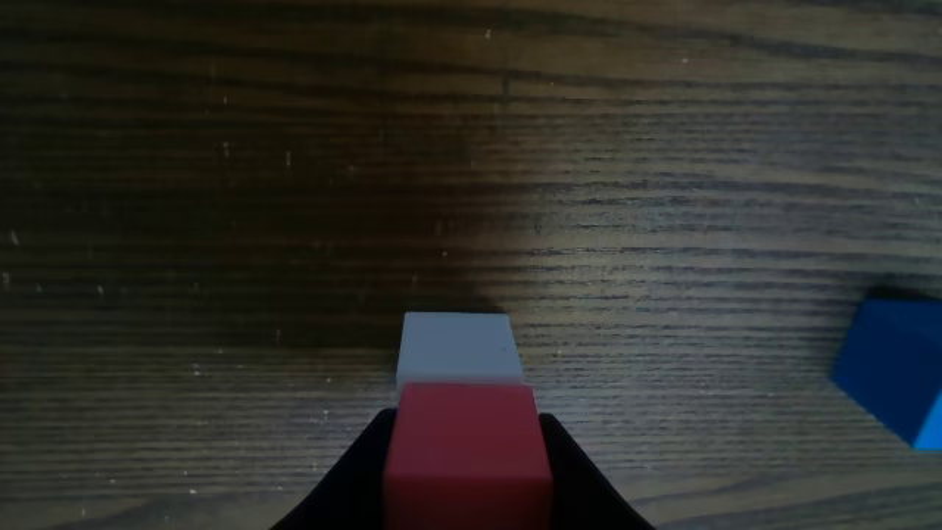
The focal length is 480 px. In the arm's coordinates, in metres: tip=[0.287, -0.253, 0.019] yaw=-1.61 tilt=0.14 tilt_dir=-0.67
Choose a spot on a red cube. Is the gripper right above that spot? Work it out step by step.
Red cube: at (468, 443)
Where the gripper would land: (456, 364)
Offset right in the picture: about 0.000 m
Offset up in the picture: about 0.012 m (measured in the arm's xy plane; from this camera angle, the point appears below the landing spot)
Picture right, in the arm's axes = (cos(yaw), sin(yaw)) = (cos(-1.61), sin(-1.61)) = (-0.039, -0.999)
Picture up, in the arm's axes = (-sin(yaw), cos(yaw)) = (0.999, -0.039)
Move = offset right * picture right + offset up * picture up = 0.000 * (-0.039, -0.999) + 0.012 * (0.999, -0.039) = (0.012, 0.000) m
Target = tip + move = (0.287, -0.253) + (0.012, 0.000) = (0.299, -0.253) m
Distance to move = sqrt(0.012^2 + 0.000^2) = 0.012 m
Lined up (within 0.02 m)? 0.012 < 0.02, so yes
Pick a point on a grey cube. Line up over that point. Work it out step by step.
Grey cube: at (458, 349)
Where the gripper would land: (456, 364)
Offset right in the picture: about -0.001 m
Offset up in the picture: about 0.014 m
Picture right, in the arm's axes = (cos(yaw), sin(yaw)) = (cos(-1.61), sin(-1.61)) = (-0.039, -0.999)
Picture up, in the arm's axes = (-sin(yaw), cos(yaw)) = (0.999, -0.039)
Move = offset right * picture right + offset up * picture up = -0.001 * (-0.039, -0.999) + 0.014 * (0.999, -0.039) = (0.014, 0.000) m
Target = tip + move = (0.287, -0.253) + (0.014, 0.000) = (0.301, -0.253) m
Distance to move = sqrt(0.014^2 + 0.000^2) = 0.014 m
Lined up before the move (within 0.02 m)? 0.014 < 0.02, so yes
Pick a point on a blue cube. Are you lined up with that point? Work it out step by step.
Blue cube: at (894, 370)
Where the gripper would land: (456, 364)
Offset right in the picture: about 0.104 m
Offset up in the picture: about 0.007 m
Picture right, in the arm's axes = (cos(yaw), sin(yaw)) = (cos(-1.61), sin(-1.61)) = (-0.039, -0.999)
Picture up, in the arm's axes = (-sin(yaw), cos(yaw)) = (0.999, -0.039)
Move = offset right * picture right + offset up * picture up = 0.104 * (-0.039, -0.999) + 0.007 * (0.999, -0.039) = (0.003, -0.104) m
Target = tip + move = (0.287, -0.253) + (0.003, -0.104) = (0.290, -0.357) m
Distance to move = sqrt(0.003^2 + (-0.104)^2) = 0.104 m
Lined up (within 0.02 m)? 0.104 >= 0.02, so no
